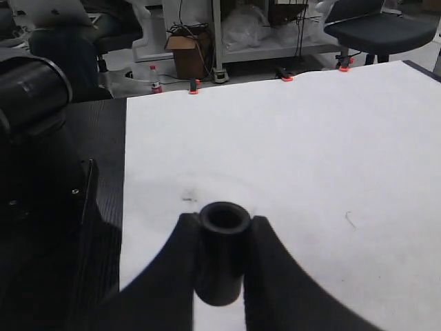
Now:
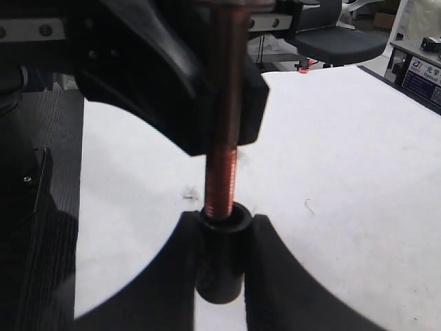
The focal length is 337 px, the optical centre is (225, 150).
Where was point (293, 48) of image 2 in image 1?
[333, 39]
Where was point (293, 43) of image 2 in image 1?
[333, 34]
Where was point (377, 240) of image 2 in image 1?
[423, 257]
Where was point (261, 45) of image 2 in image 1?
[300, 36]
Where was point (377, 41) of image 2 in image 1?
[425, 27]
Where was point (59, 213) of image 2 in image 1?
[104, 224]
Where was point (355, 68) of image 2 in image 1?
[401, 64]
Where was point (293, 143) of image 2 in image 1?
[332, 150]
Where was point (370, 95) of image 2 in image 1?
[417, 93]
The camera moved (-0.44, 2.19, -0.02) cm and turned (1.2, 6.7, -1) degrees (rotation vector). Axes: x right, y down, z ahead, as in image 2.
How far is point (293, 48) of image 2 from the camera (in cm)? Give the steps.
Same point in image 1: (333, 39)
Lens distortion: small
Corrected for the turn = (333, 39) rotated by (-1.2, -6.7, 1) degrees = (292, 51)
Disparity in y = 51 − 48 = 3 px, too small to triangulate
Depth ≈ 233.9 cm
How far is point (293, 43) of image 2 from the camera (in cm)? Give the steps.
Same point in image 1: (333, 34)
Lens distortion: small
Corrected for the turn = (333, 34) rotated by (-1.2, -6.7, 1) degrees = (292, 47)
Disparity in y = 47 − 43 = 4 px, too small to triangulate
Depth ≈ 205.4 cm
